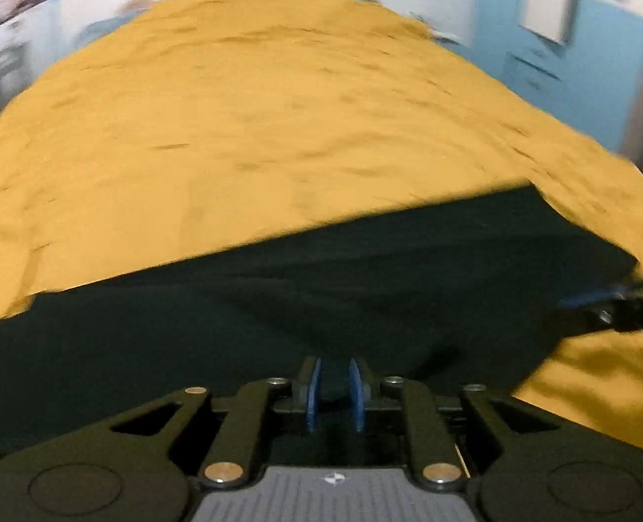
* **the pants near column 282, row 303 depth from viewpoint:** 25.6 cm.
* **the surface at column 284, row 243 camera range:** 34.6 cm.
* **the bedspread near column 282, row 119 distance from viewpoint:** 57.5 cm.
